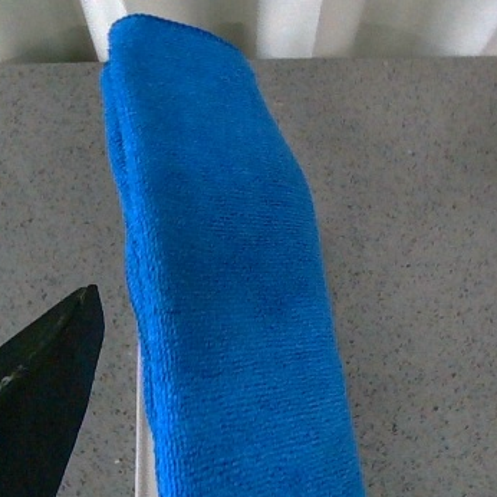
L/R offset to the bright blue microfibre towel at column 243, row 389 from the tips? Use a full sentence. The left/right gap between the gripper fingers and the bright blue microfibre towel at column 243, row 389 measures 0.9 inches to the left.
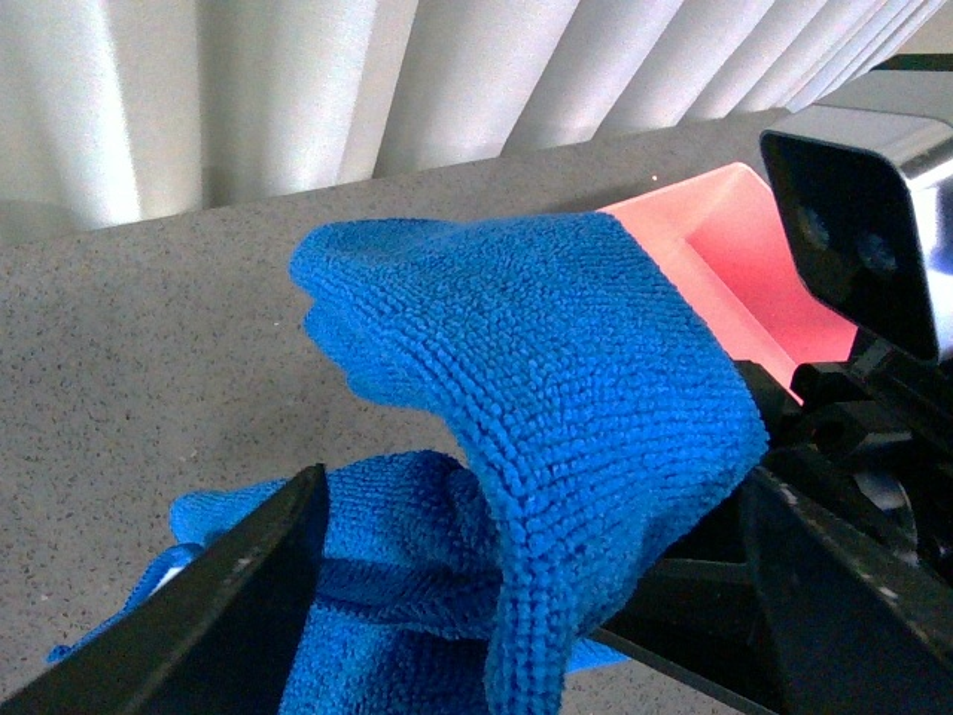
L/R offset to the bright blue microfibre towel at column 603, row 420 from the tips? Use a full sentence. The left/right gap between the gripper fingers and the bright blue microfibre towel at column 603, row 420 measures 0.4 inches to the right.
